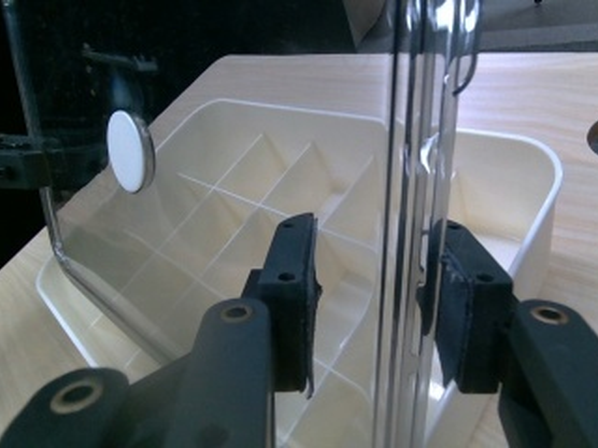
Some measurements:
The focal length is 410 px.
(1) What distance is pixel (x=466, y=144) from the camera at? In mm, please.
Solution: 201 millimeters
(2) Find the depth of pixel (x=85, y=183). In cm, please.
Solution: 26.7 centimeters
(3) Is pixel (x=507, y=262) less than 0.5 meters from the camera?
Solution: Yes
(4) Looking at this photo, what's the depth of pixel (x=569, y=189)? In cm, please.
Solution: 23.5 centimeters
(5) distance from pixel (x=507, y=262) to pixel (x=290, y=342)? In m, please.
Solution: 0.193 meters
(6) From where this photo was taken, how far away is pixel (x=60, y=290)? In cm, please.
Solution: 28.8 centimeters
